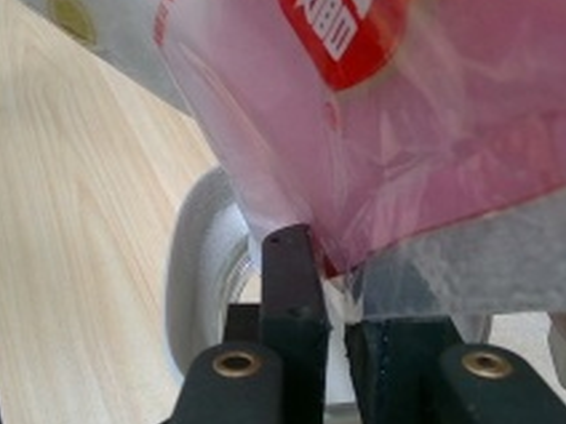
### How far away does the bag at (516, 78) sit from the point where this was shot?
5.6 centimeters.

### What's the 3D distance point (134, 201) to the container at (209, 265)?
About 16.2 centimeters apart.

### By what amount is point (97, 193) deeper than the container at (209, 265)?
Roughly 15.9 centimeters farther from the camera.

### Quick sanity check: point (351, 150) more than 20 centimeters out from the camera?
nope

